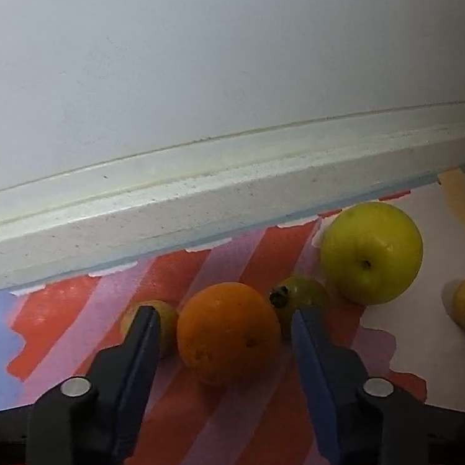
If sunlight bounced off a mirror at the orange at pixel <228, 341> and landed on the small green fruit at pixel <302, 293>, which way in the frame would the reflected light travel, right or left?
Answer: right
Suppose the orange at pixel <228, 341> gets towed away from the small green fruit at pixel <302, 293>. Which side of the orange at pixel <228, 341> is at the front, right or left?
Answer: left
